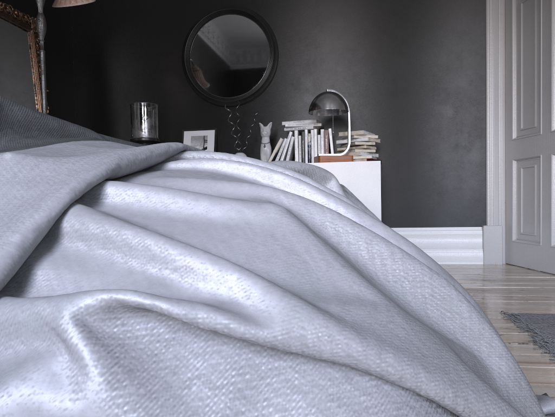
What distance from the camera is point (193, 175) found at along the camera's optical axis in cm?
79

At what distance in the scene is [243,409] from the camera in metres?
0.46

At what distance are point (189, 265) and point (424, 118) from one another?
4106mm

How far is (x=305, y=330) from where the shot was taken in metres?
0.47

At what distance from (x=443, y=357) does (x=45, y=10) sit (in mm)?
4861

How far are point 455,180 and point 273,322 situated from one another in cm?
411

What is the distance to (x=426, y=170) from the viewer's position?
4.27 metres

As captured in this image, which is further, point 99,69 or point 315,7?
point 99,69

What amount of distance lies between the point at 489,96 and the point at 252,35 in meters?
2.17

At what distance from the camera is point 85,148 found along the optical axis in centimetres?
86

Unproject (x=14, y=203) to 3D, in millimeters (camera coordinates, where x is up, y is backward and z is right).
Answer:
(18, -602, -330)

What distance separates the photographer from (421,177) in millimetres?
4285

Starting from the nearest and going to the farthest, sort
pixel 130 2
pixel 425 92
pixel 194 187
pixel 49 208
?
pixel 49 208 < pixel 194 187 < pixel 425 92 < pixel 130 2

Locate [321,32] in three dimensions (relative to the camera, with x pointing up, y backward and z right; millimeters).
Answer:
(1680, -4366, 401)

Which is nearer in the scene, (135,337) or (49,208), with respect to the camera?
(135,337)

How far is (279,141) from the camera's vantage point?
13.5 ft

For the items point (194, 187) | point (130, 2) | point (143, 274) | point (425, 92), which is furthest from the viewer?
point (130, 2)

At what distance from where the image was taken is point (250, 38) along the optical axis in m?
4.44

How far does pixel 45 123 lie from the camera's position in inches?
39.5

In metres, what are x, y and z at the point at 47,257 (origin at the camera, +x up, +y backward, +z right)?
(-0.05, -0.56, -0.27)

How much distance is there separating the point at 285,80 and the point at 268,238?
4045mm

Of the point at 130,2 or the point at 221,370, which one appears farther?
the point at 130,2

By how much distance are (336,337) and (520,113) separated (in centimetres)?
410
